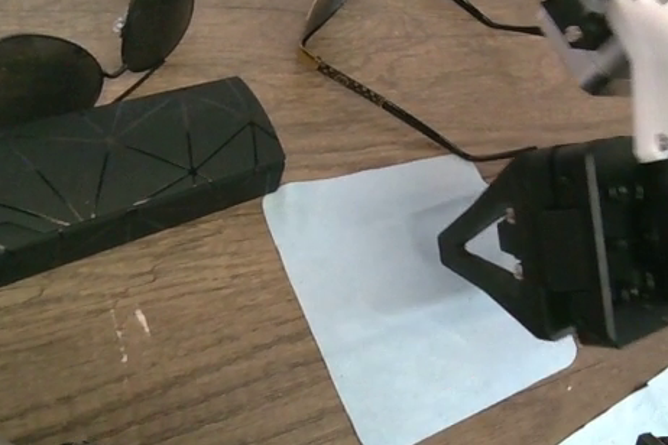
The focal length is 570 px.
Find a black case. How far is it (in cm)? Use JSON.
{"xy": [0, 205], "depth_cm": 21.0}
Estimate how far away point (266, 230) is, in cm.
28.0
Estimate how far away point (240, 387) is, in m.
0.243
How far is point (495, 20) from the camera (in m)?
0.411
